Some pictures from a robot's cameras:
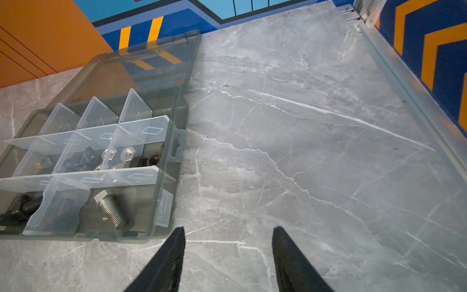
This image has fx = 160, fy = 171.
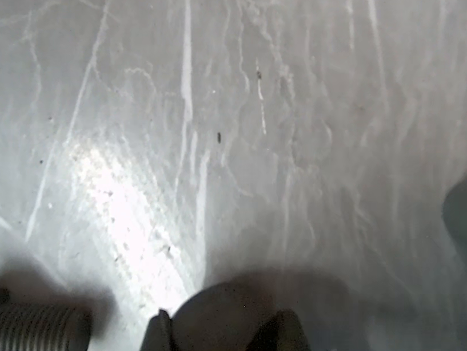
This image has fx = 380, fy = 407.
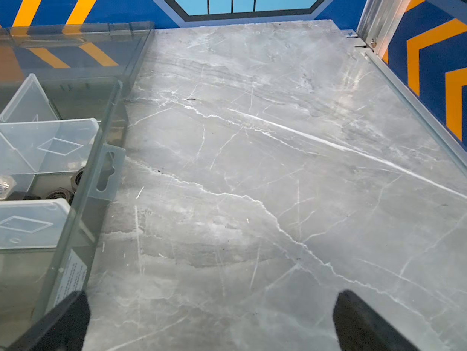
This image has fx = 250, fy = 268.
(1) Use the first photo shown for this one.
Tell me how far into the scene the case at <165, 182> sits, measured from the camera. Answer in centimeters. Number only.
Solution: 19
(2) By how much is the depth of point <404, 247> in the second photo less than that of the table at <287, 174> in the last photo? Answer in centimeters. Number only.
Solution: 13
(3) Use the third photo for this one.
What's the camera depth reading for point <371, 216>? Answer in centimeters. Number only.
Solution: 21
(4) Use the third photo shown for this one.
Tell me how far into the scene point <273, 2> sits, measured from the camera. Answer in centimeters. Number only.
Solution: 39
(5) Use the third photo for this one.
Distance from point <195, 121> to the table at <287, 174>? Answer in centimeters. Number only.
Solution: 11
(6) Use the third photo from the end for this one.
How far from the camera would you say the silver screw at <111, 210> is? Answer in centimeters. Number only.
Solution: 21
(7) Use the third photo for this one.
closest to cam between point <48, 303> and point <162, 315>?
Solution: point <48, 303>
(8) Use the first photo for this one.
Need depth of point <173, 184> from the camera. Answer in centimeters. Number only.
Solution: 21
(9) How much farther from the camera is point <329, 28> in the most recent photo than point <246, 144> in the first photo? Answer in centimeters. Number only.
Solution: 16
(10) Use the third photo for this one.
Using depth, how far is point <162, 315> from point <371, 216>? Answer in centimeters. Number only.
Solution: 17
